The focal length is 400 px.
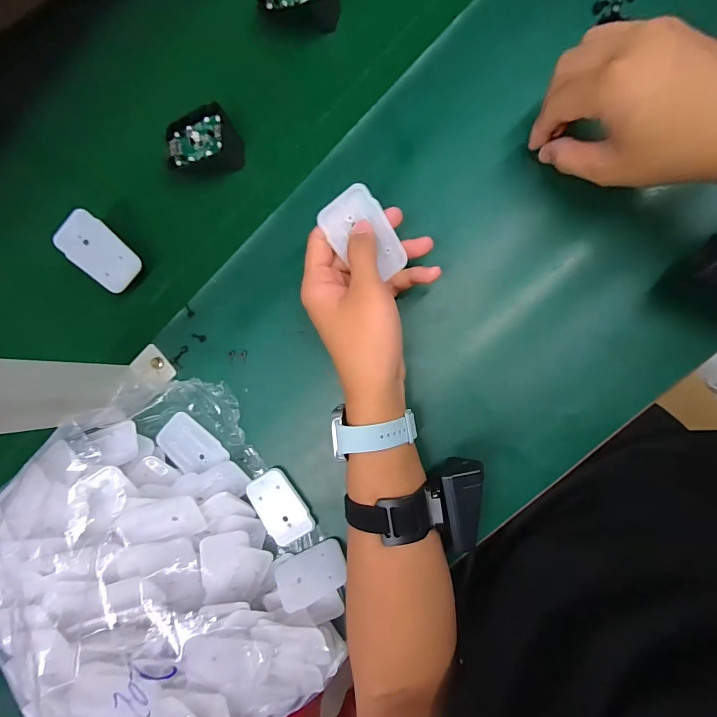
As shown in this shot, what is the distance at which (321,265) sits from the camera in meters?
0.303

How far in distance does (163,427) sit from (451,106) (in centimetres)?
38.9

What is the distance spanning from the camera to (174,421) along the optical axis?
0.389 metres

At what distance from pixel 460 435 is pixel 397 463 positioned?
0.082 metres

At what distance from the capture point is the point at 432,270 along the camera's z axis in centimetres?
31.1

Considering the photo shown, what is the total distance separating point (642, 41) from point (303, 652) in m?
0.491

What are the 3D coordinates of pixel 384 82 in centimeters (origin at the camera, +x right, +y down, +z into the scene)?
(2.4, -24.1, 38.5)

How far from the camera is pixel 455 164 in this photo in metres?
0.358

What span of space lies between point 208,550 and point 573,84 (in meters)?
0.449

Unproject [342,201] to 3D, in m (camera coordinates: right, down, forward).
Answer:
(-0.011, -0.111, 0.304)

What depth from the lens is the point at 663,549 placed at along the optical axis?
0.306 metres

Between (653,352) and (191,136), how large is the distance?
1.452 feet

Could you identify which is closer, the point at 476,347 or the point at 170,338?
the point at 476,347

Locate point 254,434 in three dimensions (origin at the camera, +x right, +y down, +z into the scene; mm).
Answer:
(-99, 76, 375)

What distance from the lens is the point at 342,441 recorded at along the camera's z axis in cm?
29.8

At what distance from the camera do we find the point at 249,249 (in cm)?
38.3

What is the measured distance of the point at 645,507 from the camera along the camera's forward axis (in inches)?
13.50

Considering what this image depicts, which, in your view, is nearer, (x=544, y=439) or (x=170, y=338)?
(x=544, y=439)

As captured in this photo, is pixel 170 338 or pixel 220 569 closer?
pixel 220 569

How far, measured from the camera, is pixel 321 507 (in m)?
0.367

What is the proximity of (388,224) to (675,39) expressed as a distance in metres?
0.193
